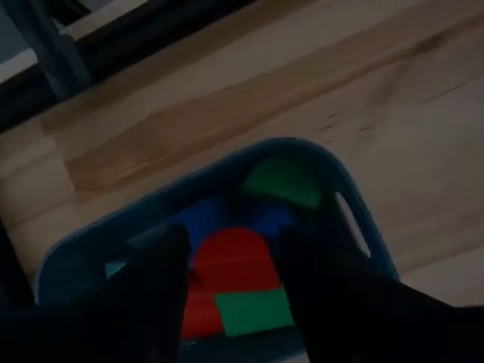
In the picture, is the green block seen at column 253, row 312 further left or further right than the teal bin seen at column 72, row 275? right
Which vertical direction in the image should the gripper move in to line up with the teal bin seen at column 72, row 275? down
